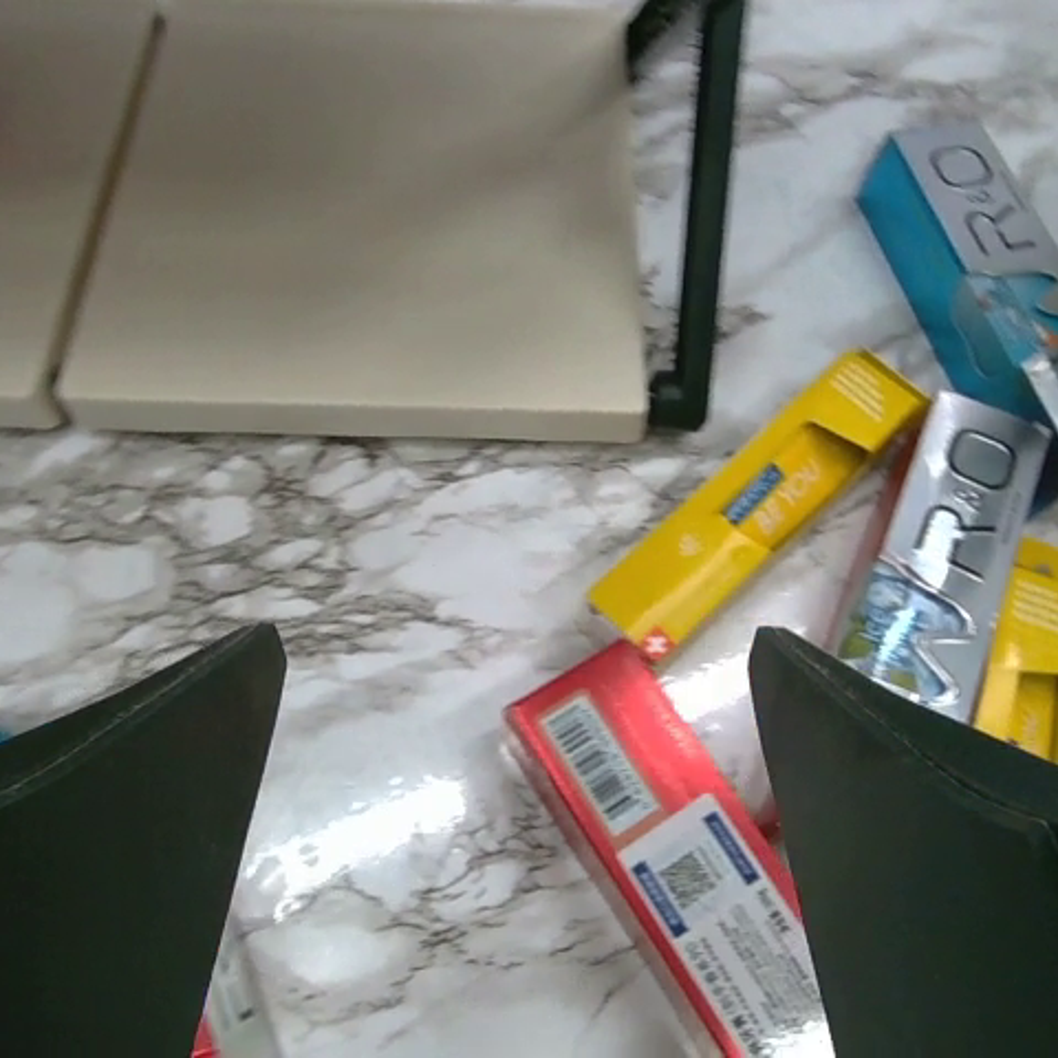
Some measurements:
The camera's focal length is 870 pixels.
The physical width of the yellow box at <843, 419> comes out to 38mm.
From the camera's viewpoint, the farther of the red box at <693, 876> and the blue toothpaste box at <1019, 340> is the blue toothpaste box.
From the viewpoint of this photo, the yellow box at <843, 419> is 338mm away.
